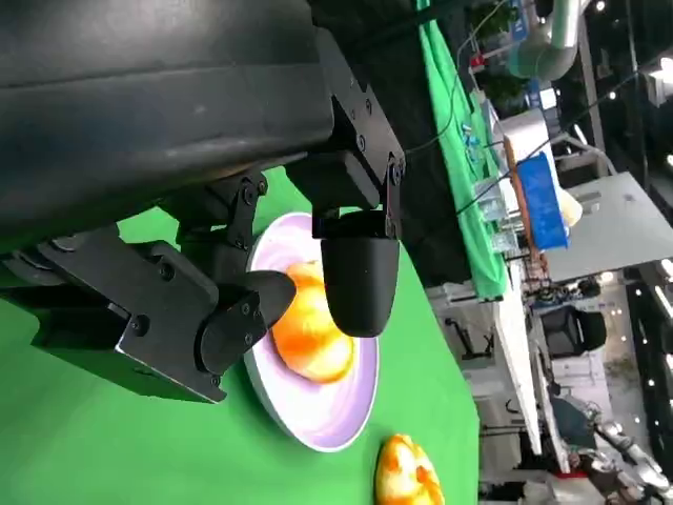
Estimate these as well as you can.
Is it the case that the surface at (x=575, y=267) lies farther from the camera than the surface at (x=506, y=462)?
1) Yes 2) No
2) No
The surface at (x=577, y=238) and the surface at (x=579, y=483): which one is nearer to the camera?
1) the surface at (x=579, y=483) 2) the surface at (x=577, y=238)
2) the surface at (x=577, y=238)
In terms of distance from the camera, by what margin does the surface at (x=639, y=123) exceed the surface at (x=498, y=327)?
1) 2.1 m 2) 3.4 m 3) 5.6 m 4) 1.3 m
2) 3.4 m
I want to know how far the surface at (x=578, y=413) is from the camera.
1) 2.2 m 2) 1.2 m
1) 2.2 m
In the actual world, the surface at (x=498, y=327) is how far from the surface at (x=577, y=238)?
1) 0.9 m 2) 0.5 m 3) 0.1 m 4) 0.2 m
2) 0.5 m
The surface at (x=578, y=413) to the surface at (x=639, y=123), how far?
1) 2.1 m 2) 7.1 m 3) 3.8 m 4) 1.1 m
3) 3.8 m
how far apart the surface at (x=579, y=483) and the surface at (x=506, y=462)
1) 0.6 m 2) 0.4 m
2) 0.4 m
